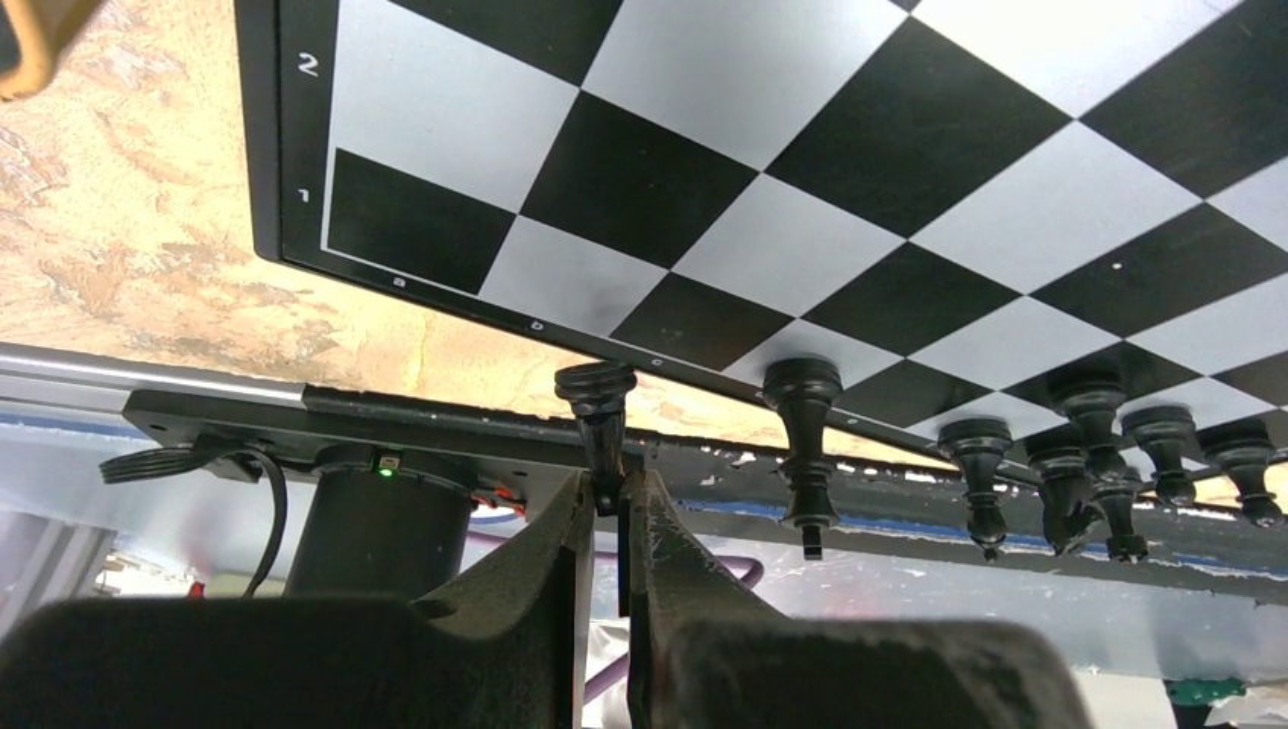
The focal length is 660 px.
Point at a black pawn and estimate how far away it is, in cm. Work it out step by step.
Location: (972, 441)
Edges: (967, 421), (1006, 533)
Apparent size = √((1006 - 967)² + (533 - 421)²) = 119 px
Real size ≈ 3.1 cm
Depth = focal length · real size / apparent size = 660 · 3.1 / 119 = 17.2 cm
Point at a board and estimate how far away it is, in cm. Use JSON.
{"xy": [940, 193], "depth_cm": 10.6}
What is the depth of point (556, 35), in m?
0.086
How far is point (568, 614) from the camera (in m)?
0.069
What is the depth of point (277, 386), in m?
0.240
